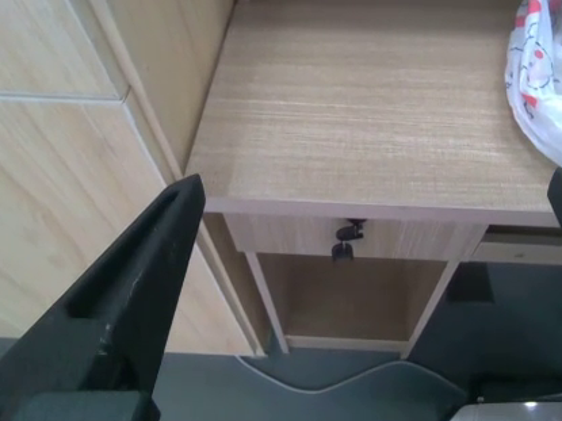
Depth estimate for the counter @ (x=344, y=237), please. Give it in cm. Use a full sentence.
Seen from the camera, the counter @ (x=344, y=237) lies at a depth of 47.5 cm.
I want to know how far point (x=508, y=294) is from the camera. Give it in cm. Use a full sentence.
Point (x=508, y=294) sits 109.9 cm from the camera.
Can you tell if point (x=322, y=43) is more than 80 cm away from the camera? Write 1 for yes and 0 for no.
0
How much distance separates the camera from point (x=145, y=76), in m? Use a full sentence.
Seen from the camera, point (x=145, y=76) lies at a depth of 0.382 m.
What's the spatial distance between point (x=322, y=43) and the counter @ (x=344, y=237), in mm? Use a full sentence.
Point (x=322, y=43) and the counter @ (x=344, y=237) are 256 mm apart.
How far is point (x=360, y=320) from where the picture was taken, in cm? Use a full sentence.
The camera is separated from point (x=360, y=320) by 98.1 cm.
